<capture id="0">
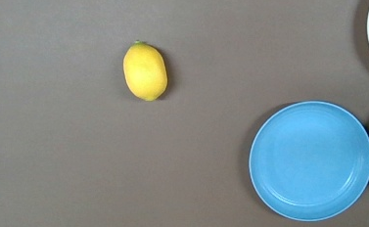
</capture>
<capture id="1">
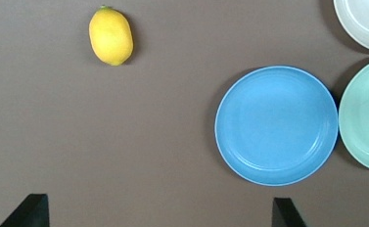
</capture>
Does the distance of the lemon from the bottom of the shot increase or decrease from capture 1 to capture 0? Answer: Decrease
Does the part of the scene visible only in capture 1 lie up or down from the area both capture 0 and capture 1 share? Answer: Down
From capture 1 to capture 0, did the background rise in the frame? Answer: No
